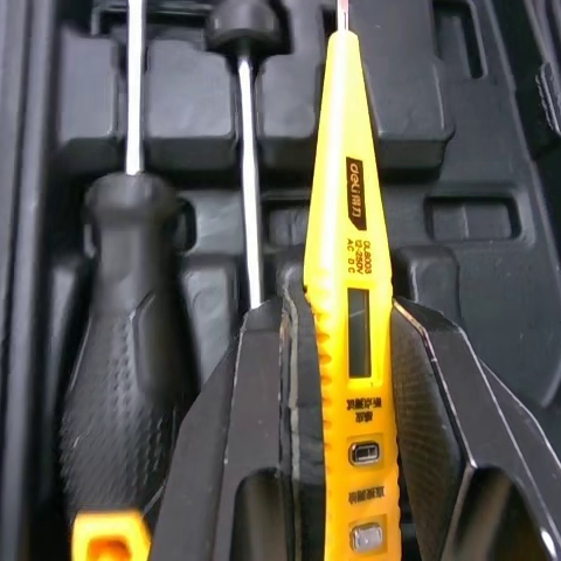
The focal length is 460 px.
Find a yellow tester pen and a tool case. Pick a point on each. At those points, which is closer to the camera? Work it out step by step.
Yellow tester pen: at (348, 262), depth ~ 9.5 cm
Tool case: at (525, 233), depth ~ 13.3 cm
Compare the depths: 9.5 < 13.3
Closer to the camera: yellow tester pen
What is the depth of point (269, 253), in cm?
12.1
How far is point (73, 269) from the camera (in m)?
0.104
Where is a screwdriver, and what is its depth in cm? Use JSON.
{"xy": [241, 26], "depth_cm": 11.8}
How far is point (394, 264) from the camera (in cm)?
12.0
